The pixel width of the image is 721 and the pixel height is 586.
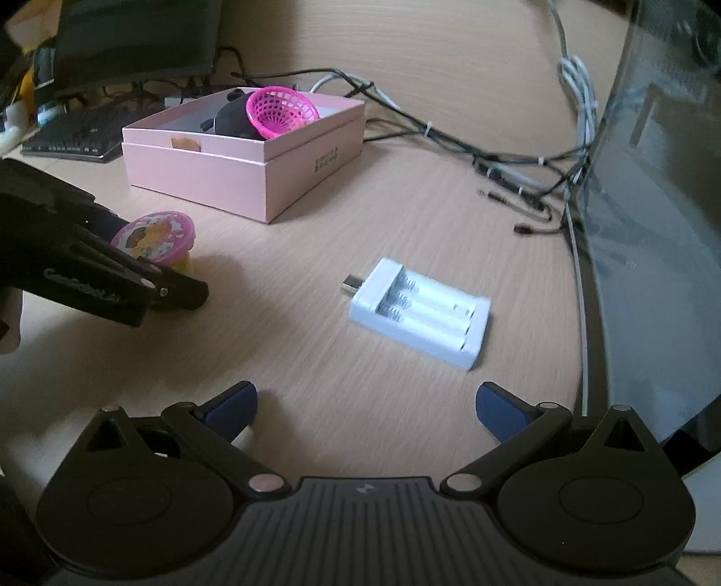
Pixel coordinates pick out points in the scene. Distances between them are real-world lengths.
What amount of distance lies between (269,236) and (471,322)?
160 mm

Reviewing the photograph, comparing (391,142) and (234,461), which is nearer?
(234,461)

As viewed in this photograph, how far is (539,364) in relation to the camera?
0.642ft

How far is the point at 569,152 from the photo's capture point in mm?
336

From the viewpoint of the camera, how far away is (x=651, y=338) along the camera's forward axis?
116 millimetres

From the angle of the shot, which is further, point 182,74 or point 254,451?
point 182,74

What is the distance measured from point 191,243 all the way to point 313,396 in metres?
0.110

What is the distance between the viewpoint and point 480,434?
15.8 cm

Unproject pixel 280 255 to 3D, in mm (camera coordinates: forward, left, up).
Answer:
(234, 62, 37)

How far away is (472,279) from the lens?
9.66 inches

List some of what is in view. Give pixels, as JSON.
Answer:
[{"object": "monitor", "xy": [654, 203]}]

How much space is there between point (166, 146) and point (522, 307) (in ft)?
1.080

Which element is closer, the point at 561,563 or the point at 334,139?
the point at 561,563

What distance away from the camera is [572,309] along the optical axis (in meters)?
0.240

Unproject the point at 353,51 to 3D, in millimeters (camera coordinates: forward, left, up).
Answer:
(397, 21, 385)

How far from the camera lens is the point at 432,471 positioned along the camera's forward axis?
5.59 inches

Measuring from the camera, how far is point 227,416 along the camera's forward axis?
0.323 ft

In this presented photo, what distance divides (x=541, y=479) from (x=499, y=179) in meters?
0.410
